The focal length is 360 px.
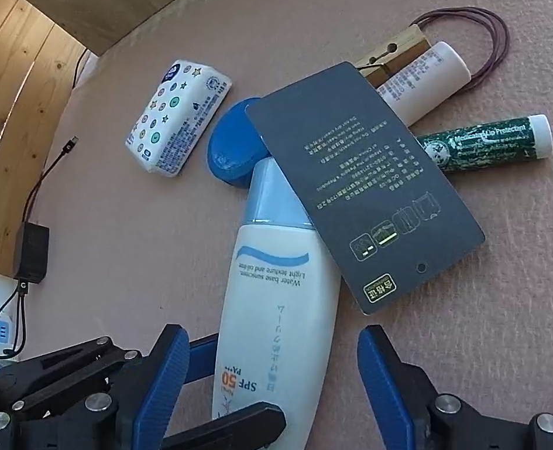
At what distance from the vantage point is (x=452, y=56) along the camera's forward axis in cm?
11.7

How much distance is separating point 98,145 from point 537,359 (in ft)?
1.315

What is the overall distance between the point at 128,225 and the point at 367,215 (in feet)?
0.653

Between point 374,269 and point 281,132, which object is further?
point 281,132

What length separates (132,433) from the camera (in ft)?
0.214

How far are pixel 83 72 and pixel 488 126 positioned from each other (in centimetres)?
60.4

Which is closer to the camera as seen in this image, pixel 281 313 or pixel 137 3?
pixel 281 313

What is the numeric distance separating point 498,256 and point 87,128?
17.37 inches

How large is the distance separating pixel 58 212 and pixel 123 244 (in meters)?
0.194

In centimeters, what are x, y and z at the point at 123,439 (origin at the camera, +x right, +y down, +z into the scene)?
(-3.3, 4.6, 6.3)

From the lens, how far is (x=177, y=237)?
217mm

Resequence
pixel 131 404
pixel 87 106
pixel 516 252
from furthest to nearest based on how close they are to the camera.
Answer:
pixel 87 106
pixel 516 252
pixel 131 404

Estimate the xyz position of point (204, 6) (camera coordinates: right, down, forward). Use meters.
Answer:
(-0.068, -0.211, 0.298)

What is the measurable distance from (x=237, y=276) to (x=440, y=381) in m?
0.086

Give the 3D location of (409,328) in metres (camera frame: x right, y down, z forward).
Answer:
(0.049, 0.037, 0.122)

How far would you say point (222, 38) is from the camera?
0.843 feet

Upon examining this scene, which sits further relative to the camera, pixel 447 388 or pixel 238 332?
pixel 238 332

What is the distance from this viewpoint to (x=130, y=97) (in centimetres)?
33.1

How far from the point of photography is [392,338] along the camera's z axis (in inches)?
4.92

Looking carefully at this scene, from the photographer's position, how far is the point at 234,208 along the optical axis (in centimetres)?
19.3

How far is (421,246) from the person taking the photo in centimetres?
11.5

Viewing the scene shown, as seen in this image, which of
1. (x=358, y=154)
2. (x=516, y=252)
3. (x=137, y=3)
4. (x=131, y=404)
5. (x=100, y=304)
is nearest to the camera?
(x=131, y=404)

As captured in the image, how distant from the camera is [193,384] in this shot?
0.178 meters
